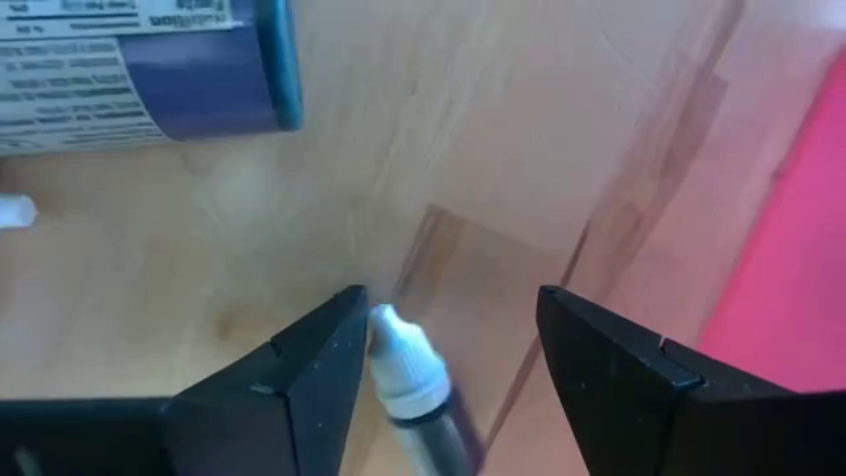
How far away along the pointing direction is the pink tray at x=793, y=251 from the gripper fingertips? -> 3.0 centimeters
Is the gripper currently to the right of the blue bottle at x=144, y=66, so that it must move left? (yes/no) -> Yes
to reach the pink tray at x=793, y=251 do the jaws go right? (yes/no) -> Yes
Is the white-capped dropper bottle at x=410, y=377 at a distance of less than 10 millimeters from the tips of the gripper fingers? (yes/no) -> No
